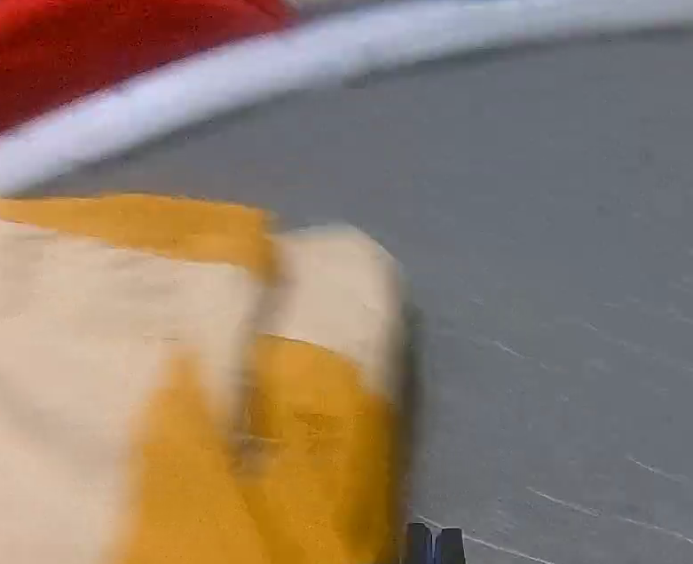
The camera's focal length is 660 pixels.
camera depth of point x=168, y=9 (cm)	89.7
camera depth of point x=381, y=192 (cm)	55.1
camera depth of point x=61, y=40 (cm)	88.9
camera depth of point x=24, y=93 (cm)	92.9
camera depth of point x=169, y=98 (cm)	85.5
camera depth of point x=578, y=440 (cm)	29.7
